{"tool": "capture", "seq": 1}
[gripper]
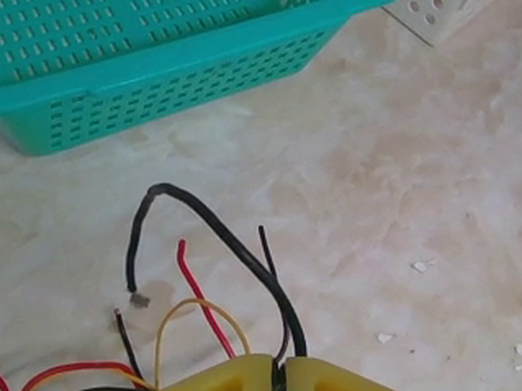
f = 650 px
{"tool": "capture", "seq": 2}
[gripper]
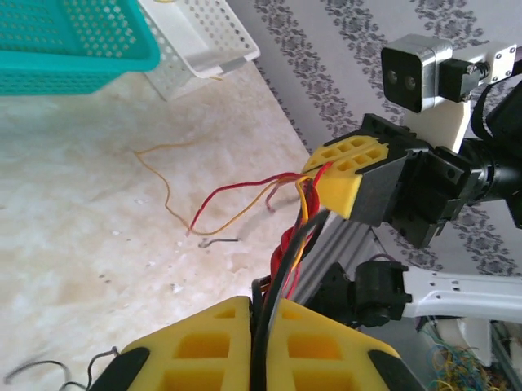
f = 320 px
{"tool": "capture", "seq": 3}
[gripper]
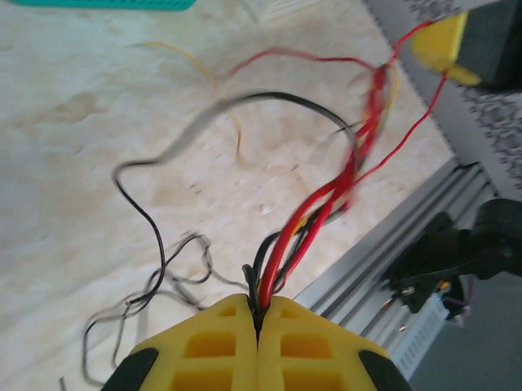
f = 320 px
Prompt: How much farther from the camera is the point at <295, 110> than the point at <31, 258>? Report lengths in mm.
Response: Around 195 mm.

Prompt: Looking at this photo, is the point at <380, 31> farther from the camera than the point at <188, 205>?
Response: Yes.

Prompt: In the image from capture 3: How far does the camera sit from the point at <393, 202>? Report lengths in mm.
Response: Around 490 mm.

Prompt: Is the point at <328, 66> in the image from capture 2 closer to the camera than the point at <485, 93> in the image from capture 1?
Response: No.

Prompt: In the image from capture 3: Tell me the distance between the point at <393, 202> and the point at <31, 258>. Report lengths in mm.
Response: Around 457 mm.

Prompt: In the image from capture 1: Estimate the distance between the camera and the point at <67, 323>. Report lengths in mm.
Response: Around 332 mm.

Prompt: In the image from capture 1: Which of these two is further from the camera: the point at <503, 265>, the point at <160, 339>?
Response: The point at <503, 265>.

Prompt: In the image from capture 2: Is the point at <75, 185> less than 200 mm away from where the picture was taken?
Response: No.

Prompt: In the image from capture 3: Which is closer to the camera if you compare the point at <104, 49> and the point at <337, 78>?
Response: The point at <104, 49>.

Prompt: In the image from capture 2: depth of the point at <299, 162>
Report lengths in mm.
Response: Around 692 mm.

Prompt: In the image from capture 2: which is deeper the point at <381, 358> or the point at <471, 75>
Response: The point at <471, 75>.

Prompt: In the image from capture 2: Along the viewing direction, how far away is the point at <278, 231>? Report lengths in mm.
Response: Around 556 mm.

